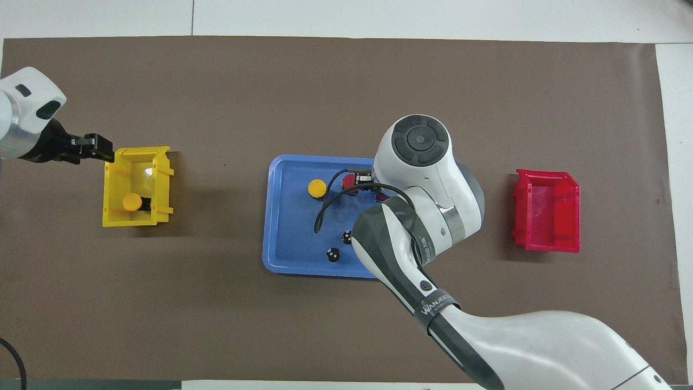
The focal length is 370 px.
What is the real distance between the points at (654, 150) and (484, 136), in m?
0.397
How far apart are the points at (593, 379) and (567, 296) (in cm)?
59.3
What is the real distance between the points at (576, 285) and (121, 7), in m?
1.262
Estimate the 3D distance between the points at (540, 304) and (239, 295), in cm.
67.3
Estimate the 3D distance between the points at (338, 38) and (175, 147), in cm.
46.4
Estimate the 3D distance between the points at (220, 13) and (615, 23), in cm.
96.7
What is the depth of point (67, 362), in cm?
81.3
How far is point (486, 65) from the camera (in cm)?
89.0
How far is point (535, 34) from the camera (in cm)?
90.3
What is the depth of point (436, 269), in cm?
84.2
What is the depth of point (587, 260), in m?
0.842
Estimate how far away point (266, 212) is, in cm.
83.4
